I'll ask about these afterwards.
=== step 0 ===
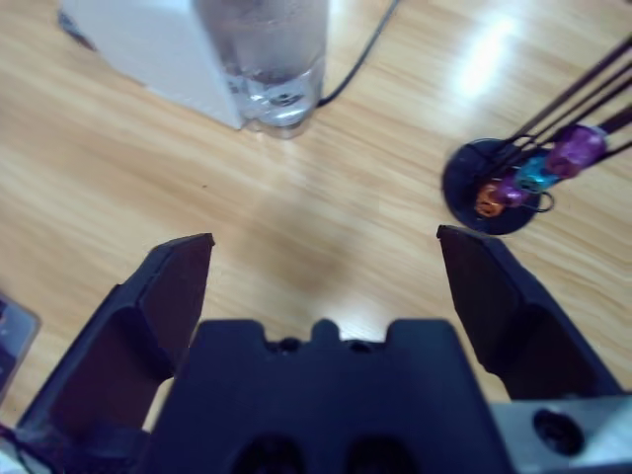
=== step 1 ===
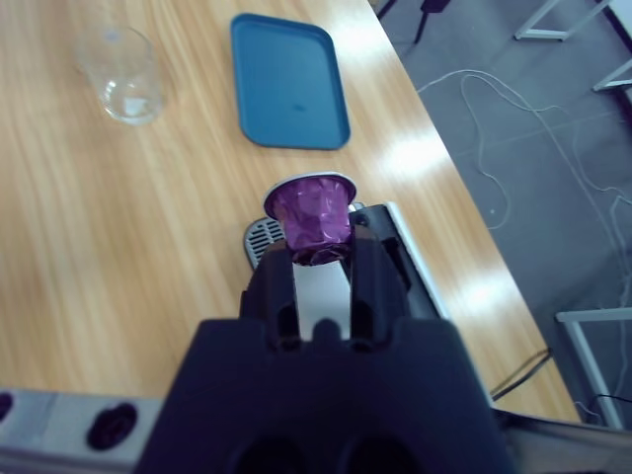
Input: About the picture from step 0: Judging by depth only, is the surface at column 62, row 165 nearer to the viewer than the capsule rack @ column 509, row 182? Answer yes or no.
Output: no
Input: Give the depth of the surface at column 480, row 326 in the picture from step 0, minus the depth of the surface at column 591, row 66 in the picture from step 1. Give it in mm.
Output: -2519
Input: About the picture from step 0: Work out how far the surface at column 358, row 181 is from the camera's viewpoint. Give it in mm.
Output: 327
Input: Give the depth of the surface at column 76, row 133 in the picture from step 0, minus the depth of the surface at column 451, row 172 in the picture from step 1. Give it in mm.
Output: -204
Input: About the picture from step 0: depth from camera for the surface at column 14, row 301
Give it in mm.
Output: 293
